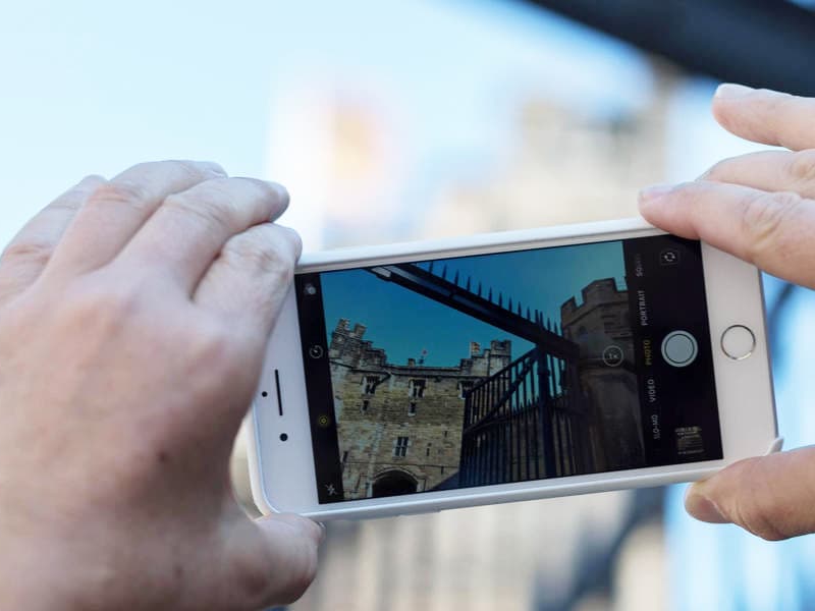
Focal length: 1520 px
Estimate depth: the white smartphone at (510, 371). (Unit: millimetres)

406 millimetres

Depth of point (456, 368) from the viewer? (Unit: millimetres)

408 millimetres

Point (431, 331) or point (111, 446), which one's closer?

point (111, 446)

Tell me the distance from the camera to point (686, 438). (Unit: millimetres)

400 millimetres

